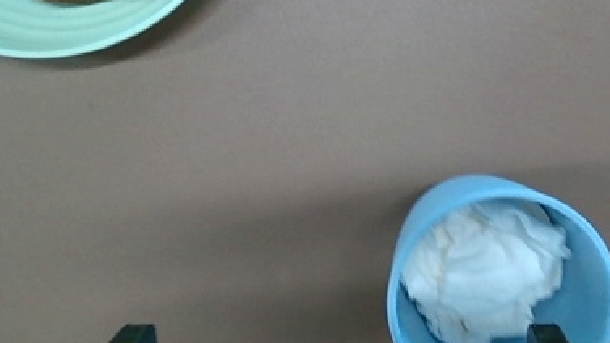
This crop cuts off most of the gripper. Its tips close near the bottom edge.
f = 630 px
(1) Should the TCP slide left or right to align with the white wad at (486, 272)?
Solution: right
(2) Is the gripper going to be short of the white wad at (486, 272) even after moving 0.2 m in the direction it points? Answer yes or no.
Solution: no
